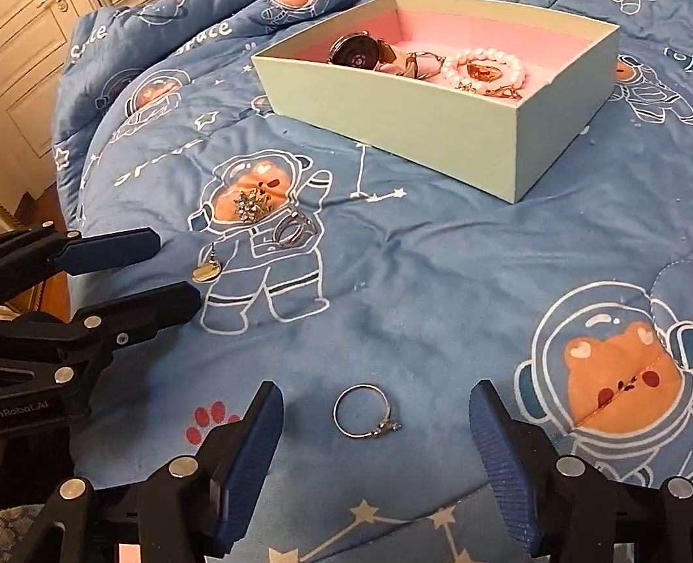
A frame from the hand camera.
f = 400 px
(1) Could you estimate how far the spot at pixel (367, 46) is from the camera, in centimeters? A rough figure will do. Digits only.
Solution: 25
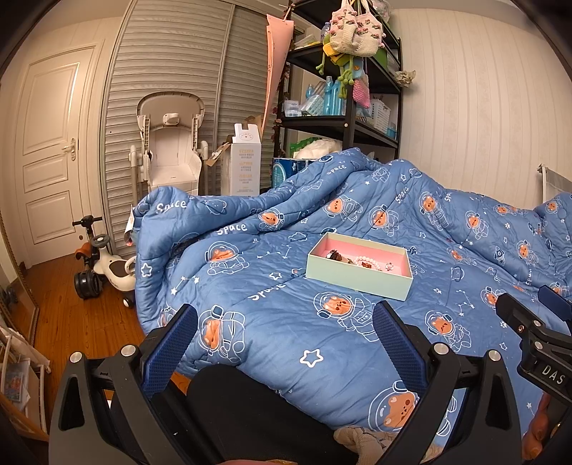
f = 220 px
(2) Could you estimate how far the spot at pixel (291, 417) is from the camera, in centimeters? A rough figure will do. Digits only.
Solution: 19
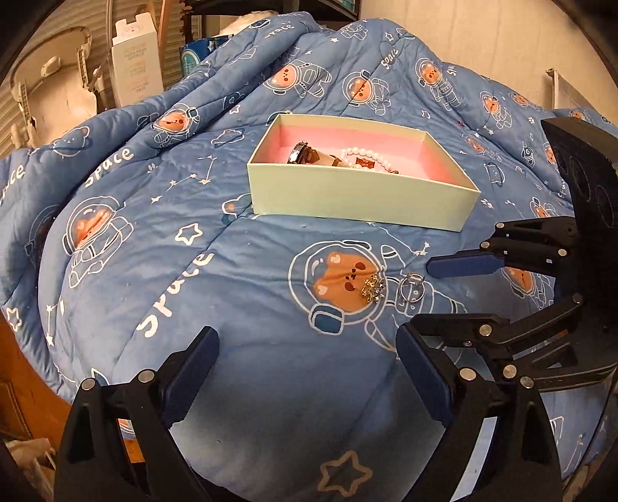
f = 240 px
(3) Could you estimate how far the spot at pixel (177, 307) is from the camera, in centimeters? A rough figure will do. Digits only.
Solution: 13
